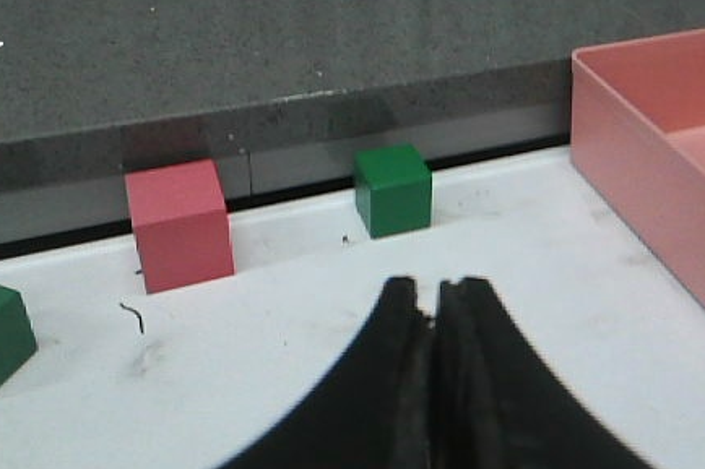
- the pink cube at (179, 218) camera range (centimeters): 52.3
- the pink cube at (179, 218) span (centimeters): 8.3
